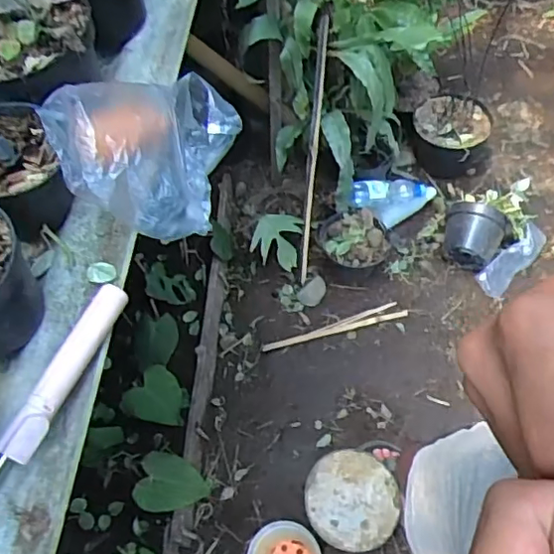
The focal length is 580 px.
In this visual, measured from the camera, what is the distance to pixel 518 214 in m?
1.442

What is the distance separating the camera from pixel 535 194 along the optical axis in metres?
1.593

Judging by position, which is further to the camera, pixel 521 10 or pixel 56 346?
pixel 521 10

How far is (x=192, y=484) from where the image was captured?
1251 mm

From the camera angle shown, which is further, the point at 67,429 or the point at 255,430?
the point at 255,430

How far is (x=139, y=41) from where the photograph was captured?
29.26 inches

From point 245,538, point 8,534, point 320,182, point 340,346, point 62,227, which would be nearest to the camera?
point 8,534

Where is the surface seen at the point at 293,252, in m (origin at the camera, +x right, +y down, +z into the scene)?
(0.041, -0.062, 1.475)

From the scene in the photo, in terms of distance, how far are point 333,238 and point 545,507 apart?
1.315 m

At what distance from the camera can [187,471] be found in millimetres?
1255

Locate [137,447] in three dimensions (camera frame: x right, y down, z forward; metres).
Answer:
(-0.328, 0.400, 1.369)

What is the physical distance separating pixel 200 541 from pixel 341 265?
713mm

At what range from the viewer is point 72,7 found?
25.16 inches

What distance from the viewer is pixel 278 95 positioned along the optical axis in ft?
4.580

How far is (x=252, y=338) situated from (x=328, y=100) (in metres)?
0.617

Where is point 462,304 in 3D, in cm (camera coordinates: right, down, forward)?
(46.5, 6.9, 146.2)

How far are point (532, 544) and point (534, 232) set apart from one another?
1.490 m

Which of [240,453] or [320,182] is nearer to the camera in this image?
[240,453]

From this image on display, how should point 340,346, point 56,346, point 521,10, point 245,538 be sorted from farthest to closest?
point 521,10 → point 340,346 → point 245,538 → point 56,346

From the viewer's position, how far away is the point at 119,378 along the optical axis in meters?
1.439

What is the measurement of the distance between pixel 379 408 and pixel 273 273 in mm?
433

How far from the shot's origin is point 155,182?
1.805 ft

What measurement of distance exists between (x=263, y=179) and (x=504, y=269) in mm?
702
